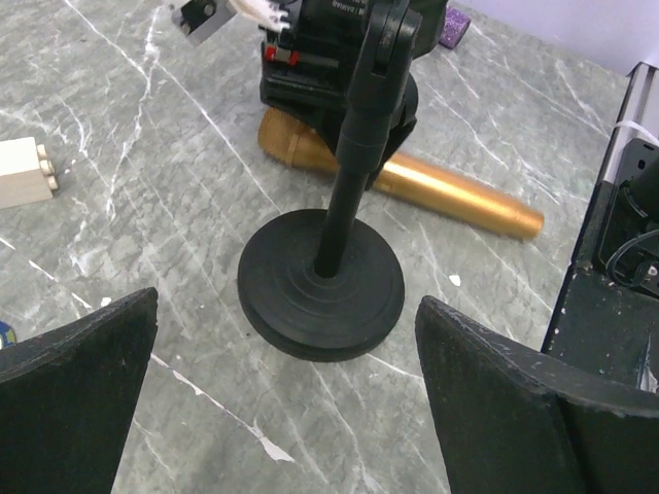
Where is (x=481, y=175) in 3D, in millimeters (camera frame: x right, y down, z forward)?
(137, -65, 412)

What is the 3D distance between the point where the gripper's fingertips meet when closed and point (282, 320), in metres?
0.13

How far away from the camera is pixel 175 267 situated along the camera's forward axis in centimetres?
29.8

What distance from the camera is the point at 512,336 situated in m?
0.32

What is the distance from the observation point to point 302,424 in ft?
0.84

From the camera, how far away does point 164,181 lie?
33.9 centimetres

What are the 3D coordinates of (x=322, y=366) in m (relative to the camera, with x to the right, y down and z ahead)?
(-0.005, 0.075, 0.278)

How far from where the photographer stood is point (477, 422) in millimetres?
99

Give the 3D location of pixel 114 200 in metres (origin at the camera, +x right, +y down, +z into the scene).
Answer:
(-0.159, -0.035, 0.320)

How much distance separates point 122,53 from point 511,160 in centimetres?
39.0

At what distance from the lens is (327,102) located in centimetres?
27.1

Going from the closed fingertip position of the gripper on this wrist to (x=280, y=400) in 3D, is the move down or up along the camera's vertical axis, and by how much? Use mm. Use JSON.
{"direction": "down", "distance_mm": 73}

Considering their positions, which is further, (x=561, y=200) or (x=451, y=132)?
(x=451, y=132)

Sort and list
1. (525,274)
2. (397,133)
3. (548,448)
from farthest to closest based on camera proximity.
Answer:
(525,274) > (397,133) > (548,448)

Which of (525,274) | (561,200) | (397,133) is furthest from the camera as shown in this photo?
(561,200)

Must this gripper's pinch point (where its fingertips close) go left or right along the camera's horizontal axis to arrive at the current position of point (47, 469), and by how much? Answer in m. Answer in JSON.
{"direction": "left", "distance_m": 0.041}

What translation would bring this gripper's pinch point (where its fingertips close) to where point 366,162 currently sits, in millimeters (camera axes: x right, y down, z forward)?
(32, -59, 64)

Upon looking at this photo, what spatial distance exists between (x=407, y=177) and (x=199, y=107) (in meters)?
0.20

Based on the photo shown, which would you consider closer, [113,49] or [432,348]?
[432,348]

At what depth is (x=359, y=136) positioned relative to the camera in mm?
202

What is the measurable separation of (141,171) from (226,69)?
6.14 inches

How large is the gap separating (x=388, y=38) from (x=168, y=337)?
20.8cm

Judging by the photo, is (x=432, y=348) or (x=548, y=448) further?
(x=432, y=348)

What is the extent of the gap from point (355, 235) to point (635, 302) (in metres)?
0.23

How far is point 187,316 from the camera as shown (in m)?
0.28

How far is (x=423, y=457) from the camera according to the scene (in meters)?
0.26

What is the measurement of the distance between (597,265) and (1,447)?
0.40 m
